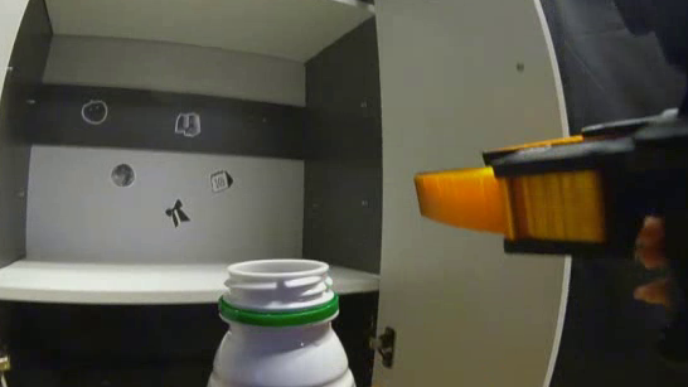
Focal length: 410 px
**Looking at this photo, what's the depth of the cabinet at <182, 35>, in cm?**
Approximately 60.8 cm

**dist the cabinet at <182, 35> to the point at <160, 38>, in cm?**
Approximately 4.1 cm

**closest to cam between the point at <223, 260> and the point at <441, 259>?**
The point at <441, 259>

**The point at <18, 28> further away than the point at <13, 264>?**
Nope

**Which of these two is further from the camera: the point at <150, 271>, the point at <150, 206>?**
The point at <150, 206>

